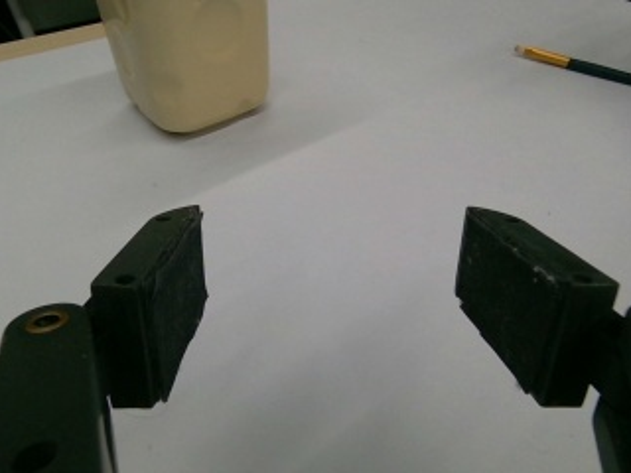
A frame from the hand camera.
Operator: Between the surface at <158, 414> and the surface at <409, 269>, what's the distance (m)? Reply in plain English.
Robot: The straight-line distance between the surface at <158, 414> and the surface at <409, 269> is 0.120 m.
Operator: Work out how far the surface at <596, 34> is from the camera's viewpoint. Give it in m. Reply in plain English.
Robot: The surface at <596, 34> has a depth from the camera of 0.412 m.
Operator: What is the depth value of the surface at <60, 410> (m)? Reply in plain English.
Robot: The depth at the surface at <60, 410> is 0.052 m.
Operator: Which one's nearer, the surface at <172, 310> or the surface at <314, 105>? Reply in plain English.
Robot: Comparing the surface at <172, 310> with the surface at <314, 105>, the nearer to the camera is the surface at <172, 310>.
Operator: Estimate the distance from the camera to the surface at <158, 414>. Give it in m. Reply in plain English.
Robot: As far as I can tell, the surface at <158, 414> is 0.147 m from the camera.
